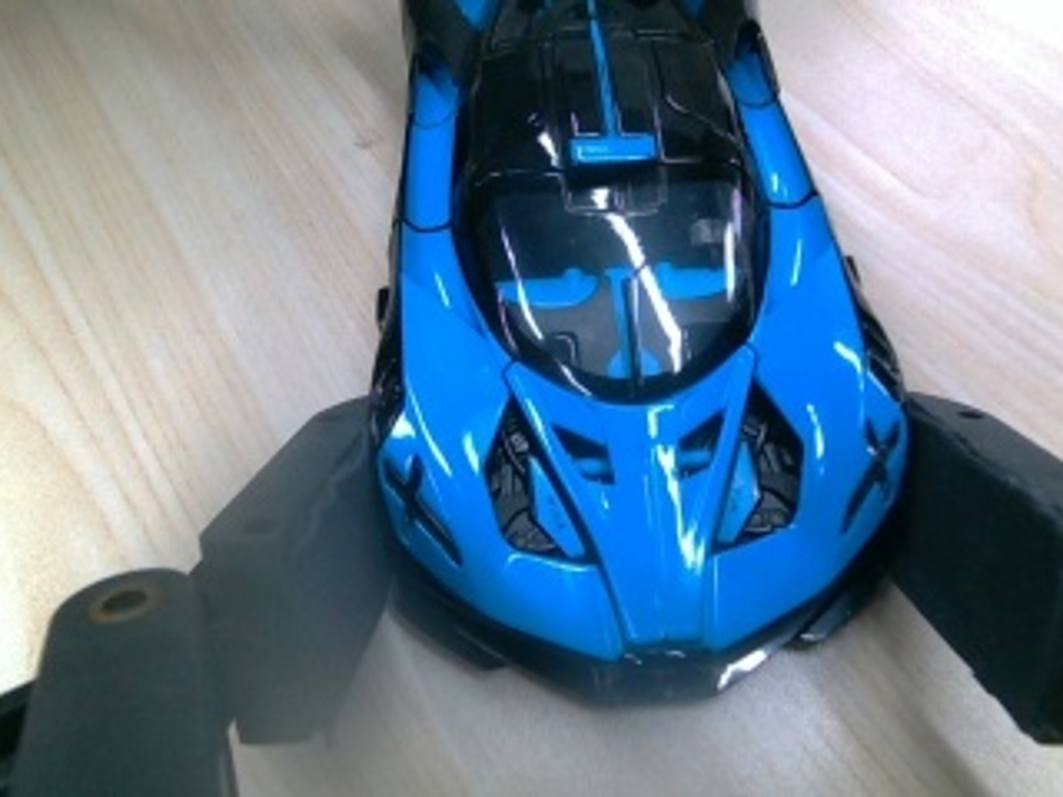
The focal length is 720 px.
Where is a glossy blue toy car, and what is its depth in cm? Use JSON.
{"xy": [639, 423], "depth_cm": 8.8}
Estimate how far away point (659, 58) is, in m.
0.093
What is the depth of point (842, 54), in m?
0.161
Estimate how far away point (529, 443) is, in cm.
8.8
